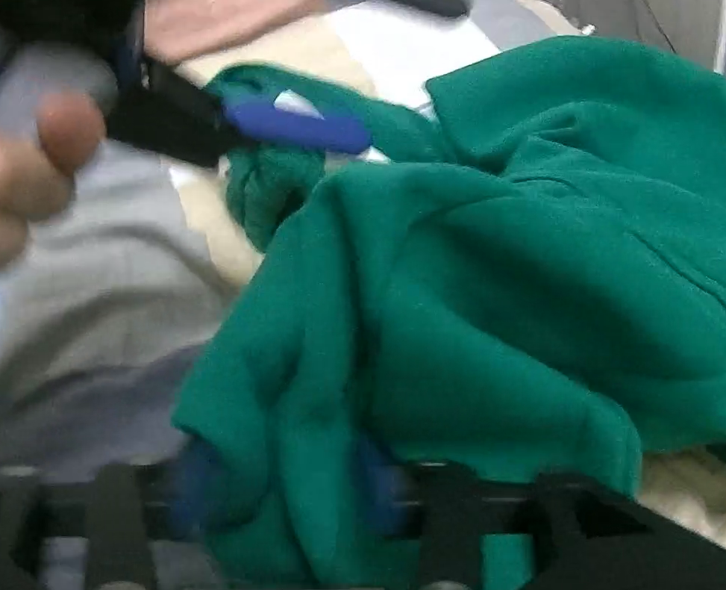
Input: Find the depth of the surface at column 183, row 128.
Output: The surface at column 183, row 128 sits 208 mm from the camera.
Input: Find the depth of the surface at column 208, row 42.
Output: The surface at column 208, row 42 sits 530 mm from the camera.
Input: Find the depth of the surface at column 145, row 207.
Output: The surface at column 145, row 207 sits 393 mm from the camera.
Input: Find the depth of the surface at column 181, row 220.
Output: The surface at column 181, row 220 sits 386 mm from the camera.
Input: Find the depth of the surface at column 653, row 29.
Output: The surface at column 653, row 29 sits 1201 mm from the camera.
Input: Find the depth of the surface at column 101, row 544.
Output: The surface at column 101, row 544 sits 63 mm from the camera.
